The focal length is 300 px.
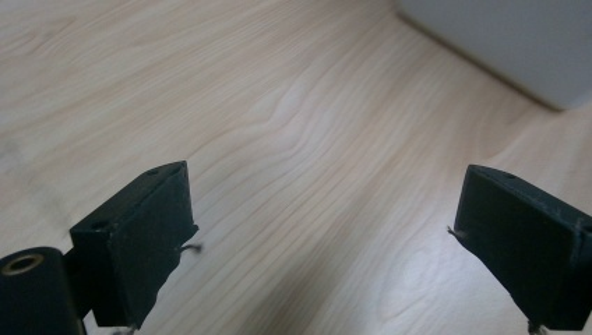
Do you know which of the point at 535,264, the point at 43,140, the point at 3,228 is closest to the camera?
the point at 535,264

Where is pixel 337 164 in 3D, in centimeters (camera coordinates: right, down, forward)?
(2.4, -0.2, 18.1)

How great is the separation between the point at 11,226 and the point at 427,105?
25.1 cm

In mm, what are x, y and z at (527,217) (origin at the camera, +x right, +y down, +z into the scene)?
(55, 12, 72)

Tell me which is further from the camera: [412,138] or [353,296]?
[412,138]

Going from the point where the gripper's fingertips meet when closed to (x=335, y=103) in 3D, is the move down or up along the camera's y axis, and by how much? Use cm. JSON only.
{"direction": "up", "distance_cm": 5.0}

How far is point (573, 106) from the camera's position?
0.208 m

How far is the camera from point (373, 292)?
14.8cm

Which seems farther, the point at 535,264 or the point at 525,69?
the point at 525,69

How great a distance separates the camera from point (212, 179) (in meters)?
0.169

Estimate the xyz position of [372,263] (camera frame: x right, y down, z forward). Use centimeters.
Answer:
(3.9, 4.9, 15.5)

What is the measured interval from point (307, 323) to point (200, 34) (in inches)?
8.07

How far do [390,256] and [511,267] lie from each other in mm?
84

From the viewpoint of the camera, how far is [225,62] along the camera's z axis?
0.696 feet

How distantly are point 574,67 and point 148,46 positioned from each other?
0.283m

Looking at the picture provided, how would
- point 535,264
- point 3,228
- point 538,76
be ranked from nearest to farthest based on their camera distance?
point 535,264, point 3,228, point 538,76

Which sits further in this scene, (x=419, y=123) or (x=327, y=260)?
(x=419, y=123)

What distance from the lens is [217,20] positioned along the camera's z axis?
0.763 feet

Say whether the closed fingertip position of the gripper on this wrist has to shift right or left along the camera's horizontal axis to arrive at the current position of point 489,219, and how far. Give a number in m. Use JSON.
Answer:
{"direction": "right", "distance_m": 0.044}

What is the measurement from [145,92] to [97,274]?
15.8cm

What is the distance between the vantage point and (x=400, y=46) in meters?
0.239

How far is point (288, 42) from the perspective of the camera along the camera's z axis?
0.228 meters

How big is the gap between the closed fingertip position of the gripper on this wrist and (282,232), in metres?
0.054

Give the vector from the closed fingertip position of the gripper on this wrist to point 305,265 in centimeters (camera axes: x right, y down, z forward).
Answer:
(-0.5, 4.1, 3.8)

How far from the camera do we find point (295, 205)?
0.545ft

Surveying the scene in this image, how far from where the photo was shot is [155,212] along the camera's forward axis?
76 mm

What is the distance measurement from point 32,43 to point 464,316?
0.308 meters
